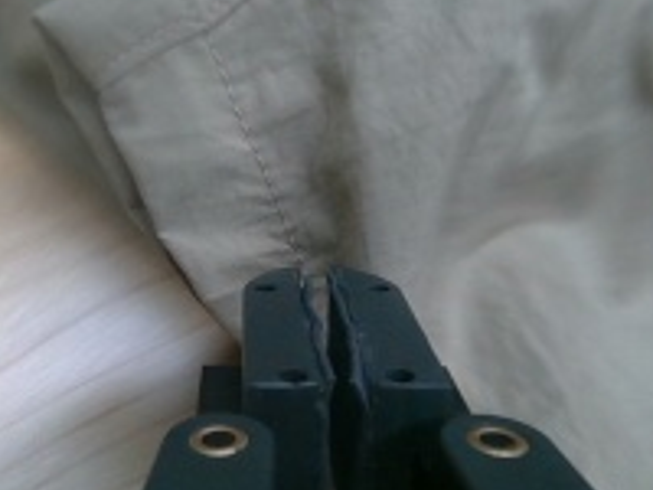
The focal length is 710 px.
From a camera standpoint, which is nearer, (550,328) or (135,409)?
(135,409)

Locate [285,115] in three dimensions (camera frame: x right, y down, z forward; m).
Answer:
(-0.007, -0.022, 0.122)

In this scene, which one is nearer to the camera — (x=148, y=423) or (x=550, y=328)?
(x=148, y=423)

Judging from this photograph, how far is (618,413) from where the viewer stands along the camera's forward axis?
0.172 m

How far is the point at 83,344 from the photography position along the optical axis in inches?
6.03

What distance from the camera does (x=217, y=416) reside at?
0.241ft

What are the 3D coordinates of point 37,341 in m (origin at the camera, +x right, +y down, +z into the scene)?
(-0.064, 0.021, 0.150)

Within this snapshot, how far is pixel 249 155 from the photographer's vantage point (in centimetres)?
12.1

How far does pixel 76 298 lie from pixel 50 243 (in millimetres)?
16

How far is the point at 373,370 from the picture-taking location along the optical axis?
81mm

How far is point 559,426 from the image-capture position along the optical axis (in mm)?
169

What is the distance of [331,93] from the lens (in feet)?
0.408

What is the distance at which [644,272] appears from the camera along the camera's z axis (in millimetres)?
200

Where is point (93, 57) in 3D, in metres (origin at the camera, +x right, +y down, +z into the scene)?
(-0.037, -0.030, 0.111)

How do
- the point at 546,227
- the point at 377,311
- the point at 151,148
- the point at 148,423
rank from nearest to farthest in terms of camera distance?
the point at 377,311 < the point at 151,148 < the point at 148,423 < the point at 546,227

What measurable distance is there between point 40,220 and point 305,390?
113 millimetres

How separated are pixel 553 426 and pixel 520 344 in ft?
0.066

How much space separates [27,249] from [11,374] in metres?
0.032

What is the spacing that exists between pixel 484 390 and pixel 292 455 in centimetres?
9.9

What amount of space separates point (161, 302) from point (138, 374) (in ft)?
0.064

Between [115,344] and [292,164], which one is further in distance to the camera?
[115,344]

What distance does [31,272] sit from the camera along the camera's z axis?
0.520 ft

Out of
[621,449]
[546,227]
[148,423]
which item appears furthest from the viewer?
[546,227]
